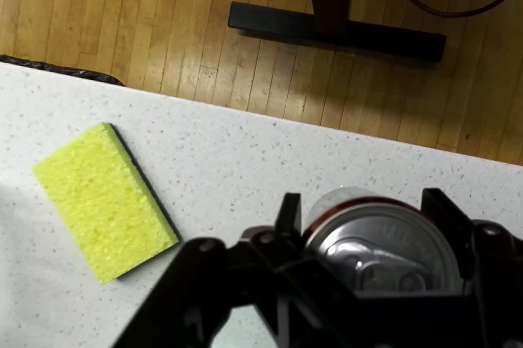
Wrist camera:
From this vantage point, how far off is the can (mm)? A rough figure will do. Tell me briefly. Roughly 133 mm.
Estimate the yellow sponge's real width, not how big it looks in the image. Answer in mm. A rough figure will do. Tell me briefly. Close to 72 mm.
Estimate, in the real 3D scene, the distance from the yellow sponge seen at (91, 179) to the can seen at (383, 249). Answer in mm. A rough figure will do. Tell me briefly. ~248 mm
how big is the yellow sponge lengthwise
Answer in mm. A rough figure will do. Tell me briefly. Looks like 109 mm.
What is the depth value of the yellow sponge (mm)? A rough figure will do. Tell me briefly. 292 mm or so.
